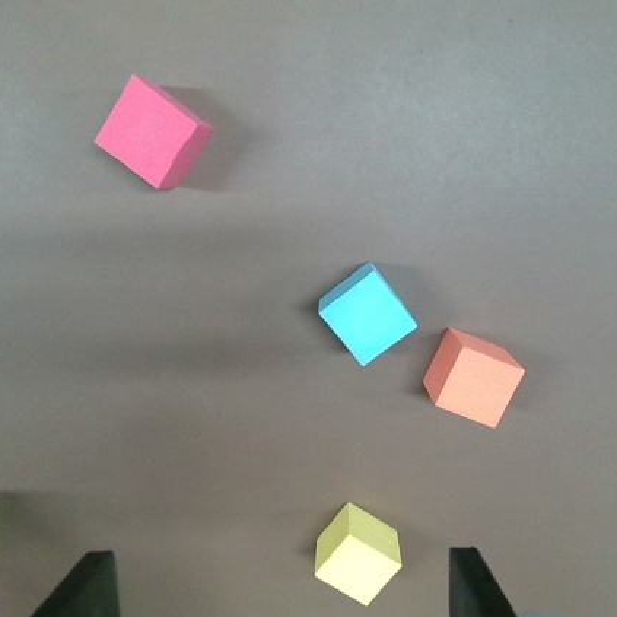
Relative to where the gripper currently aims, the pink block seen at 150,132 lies 12cm left and 20cm up.
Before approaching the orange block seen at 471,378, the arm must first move 14cm right and 0cm up.
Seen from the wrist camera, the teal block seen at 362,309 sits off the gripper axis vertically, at 6cm up.
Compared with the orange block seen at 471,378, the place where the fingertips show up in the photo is lower.
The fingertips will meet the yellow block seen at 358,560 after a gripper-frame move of 5cm right, 18cm down and 36cm forward.
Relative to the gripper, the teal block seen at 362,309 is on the right.
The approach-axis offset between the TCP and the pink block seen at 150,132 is 29cm.
